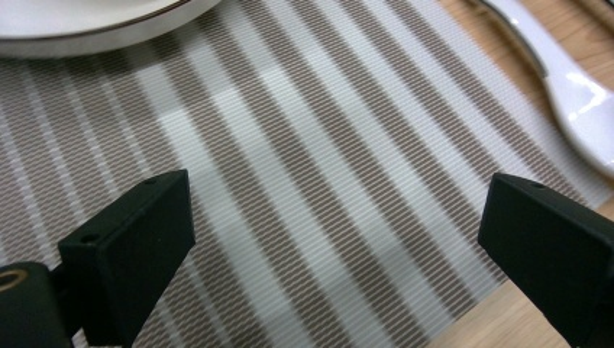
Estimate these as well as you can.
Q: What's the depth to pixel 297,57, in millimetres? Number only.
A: 144
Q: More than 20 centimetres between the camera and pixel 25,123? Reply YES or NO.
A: NO.
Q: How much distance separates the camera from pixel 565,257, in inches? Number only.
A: 2.5
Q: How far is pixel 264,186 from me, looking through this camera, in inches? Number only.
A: 4.7
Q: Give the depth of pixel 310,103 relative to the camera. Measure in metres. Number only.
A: 0.135
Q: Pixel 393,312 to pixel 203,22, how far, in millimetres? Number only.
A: 147
